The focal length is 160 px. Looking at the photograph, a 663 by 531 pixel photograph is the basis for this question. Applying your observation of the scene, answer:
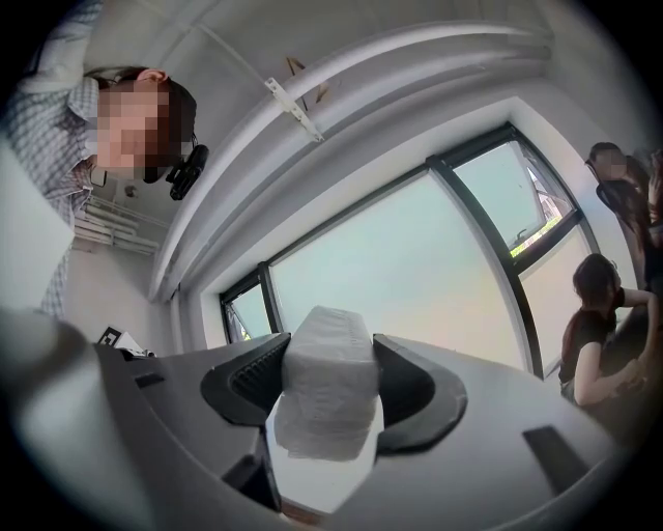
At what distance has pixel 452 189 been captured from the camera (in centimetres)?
77.9

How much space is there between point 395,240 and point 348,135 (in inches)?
29.24

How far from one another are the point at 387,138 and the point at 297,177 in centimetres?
62.9

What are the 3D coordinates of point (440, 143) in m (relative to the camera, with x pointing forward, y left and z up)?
(0.746, -0.712, 0.768)

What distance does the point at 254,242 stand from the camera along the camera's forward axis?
1.111m

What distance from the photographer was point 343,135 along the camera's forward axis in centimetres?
79.5

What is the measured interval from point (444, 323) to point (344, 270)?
764 millimetres

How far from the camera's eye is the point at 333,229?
123.5cm

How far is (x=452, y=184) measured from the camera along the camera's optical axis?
0.777m

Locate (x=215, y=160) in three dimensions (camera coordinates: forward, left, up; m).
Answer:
(0.634, 0.620, 0.543)

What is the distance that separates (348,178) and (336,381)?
0.963 metres

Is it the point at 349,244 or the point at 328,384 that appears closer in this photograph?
the point at 328,384

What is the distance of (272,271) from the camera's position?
1.448 metres

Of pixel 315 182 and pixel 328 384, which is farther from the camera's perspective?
pixel 315 182

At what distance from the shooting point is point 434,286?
86.3 centimetres

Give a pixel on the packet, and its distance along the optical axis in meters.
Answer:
[324, 392], 0.068 meters

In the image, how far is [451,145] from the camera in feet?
2.527

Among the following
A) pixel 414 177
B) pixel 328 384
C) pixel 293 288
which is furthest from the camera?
pixel 293 288
